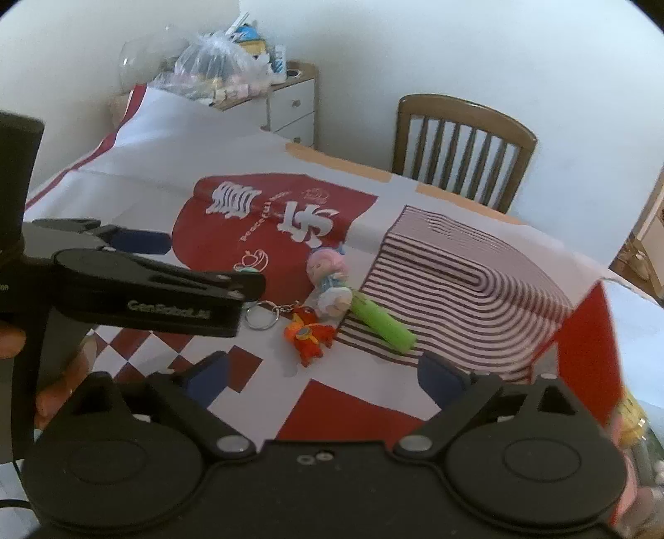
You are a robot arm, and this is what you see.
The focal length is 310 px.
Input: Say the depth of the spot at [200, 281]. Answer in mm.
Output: 137 mm
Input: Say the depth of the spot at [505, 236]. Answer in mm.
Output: 347 mm
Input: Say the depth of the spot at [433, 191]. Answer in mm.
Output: 408 mm
